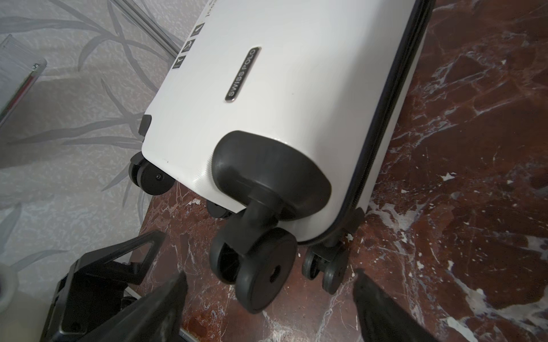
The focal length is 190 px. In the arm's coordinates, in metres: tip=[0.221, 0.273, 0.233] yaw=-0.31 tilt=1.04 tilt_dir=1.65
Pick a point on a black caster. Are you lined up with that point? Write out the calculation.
Black caster: pixel (326, 259)
Going straight down, the gripper lands at: (355, 275)
Gap right in the image ~ -0.018 m
Gap up in the image ~ 0.017 m
Image right, in the arm's axes = (cos(yaw), sin(yaw)) = (cos(-0.31), sin(-0.31)) = (0.952, -0.305)
Image up, in the arm's axes = (-sin(yaw), cos(yaw)) = (0.305, 0.952)
Move = gap right * image right + gap up * image up = -0.018 * (0.952, -0.305) + 0.017 * (0.305, 0.952) = (-0.012, 0.022) m
Target = tip + move = (0.221, 0.273) + (-0.012, 0.022) = (0.209, 0.295) m
Length of the move = sqrt((-0.012)**2 + 0.022**2) = 0.025 m
Lined up (within 0.02 m)? 0.025 >= 0.02, so no
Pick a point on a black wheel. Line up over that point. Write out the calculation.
Black wheel: pixel (267, 264)
Going straight down, the gripper lands at: (355, 275)
Gap right in the image ~ -0.015 m
Gap up in the image ~ 0.009 m
Image right, in the arm's axes = (cos(yaw), sin(yaw)) = (cos(-0.31), sin(-0.31)) = (0.952, -0.305)
Image up, in the arm's axes = (-sin(yaw), cos(yaw)) = (0.305, 0.952)
Move = gap right * image right + gap up * image up = -0.015 * (0.952, -0.305) + 0.009 * (0.305, 0.952) = (-0.012, 0.013) m
Target = tip + move = (0.221, 0.273) + (-0.012, 0.013) = (0.209, 0.286) m
Length of the move = sqrt((-0.012)**2 + 0.013**2) = 0.018 m
Lined up already (within 0.02 m)? 0.018 < 0.02, so yes
